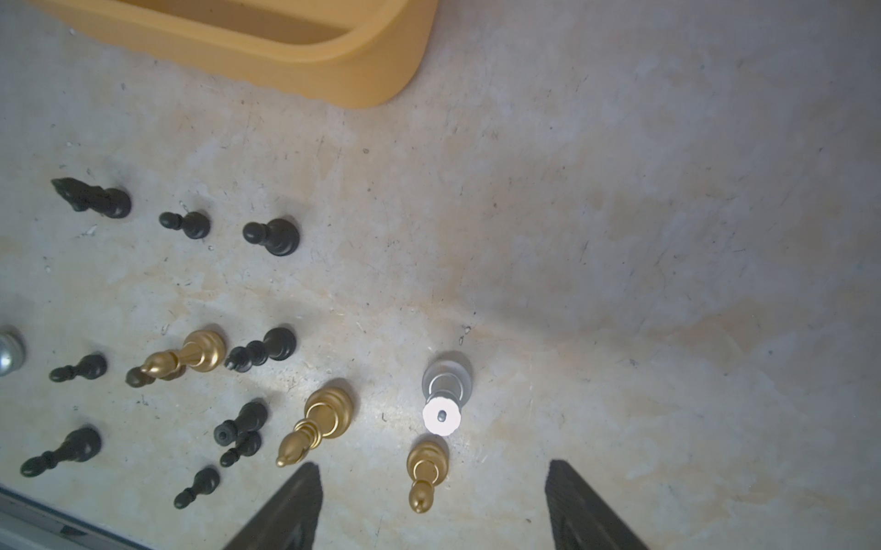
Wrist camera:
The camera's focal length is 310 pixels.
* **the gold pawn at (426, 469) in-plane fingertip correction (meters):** left by 0.01 / down by 0.08
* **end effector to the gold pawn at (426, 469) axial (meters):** 0.06
